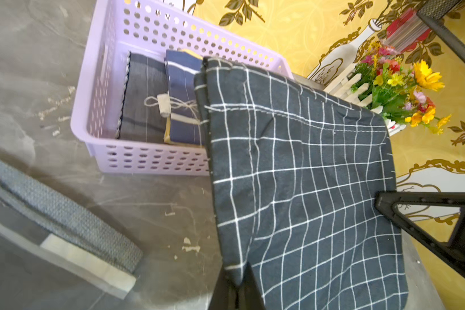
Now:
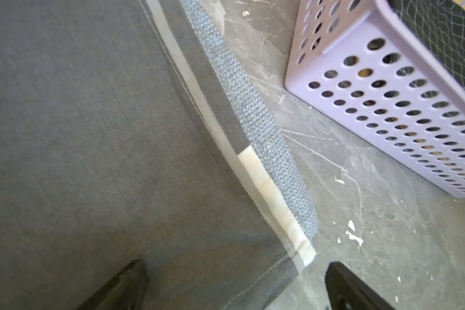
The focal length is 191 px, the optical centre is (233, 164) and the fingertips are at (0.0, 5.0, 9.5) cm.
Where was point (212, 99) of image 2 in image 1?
[4, 219]
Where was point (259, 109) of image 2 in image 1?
[61, 204]
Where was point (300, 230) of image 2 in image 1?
[116, 270]
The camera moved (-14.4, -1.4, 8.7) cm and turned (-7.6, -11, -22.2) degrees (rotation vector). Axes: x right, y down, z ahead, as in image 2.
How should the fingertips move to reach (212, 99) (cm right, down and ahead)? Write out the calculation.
In image 1: (4, 219)
Lens distortion: small
With the camera's turn undone = (4, 219) rotated by (7.6, 11, 22.2) degrees = (78, 118)
Shift in x = 78 - 212 = -134 px
Pixels from centre = 78 - 233 = -155 px
Depth = (focal length * move right - pixels from centre * move ahead) / shift = (191 * (-14.4) - (-155) * 8.7) / (-134) = (-2750.4 - (-1348.5)) / (-134) = -1401.9 / (-134) = 10.5 cm
Right of the camera ~ -1.1 cm
Down from the camera ~ -3.3 cm
From the fingertips = (right, down, depth) - fingertips = (-1.1, -3.3, 10.5) - (0.0, 5.0, 9.5) = (-1.1, -8.3, 1.0) cm
Would closing now pinch that exact spot? no
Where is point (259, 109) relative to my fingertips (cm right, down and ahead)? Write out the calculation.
In image 1: (61, 204)
Lens distortion: small
With the camera's turn undone = (61, 204) rotated by (7.6, 11, 22.2) degrees = (120, 123)
Shift in x = 120 - 259 = -139 px
Pixels from centre = 120 - 233 = -113 px
Depth = (focal length * move right - pixels from centre * move ahead) / shift = (191 * (-14.4) - (-113) * 8.7) / (-139) = (-2750.4 - (-983.1)) / (-139) = -1767.3 / (-139) = 12.7 cm
Right of the camera ~ 1.8 cm
Down from the camera ~ -3.4 cm
From the fingertips = (right, down, depth) - fingertips = (1.8, -3.4, 12.7) - (0.0, 5.0, 9.5) = (1.8, -8.4, 3.2) cm
Would closing now pinch that exact spot? no
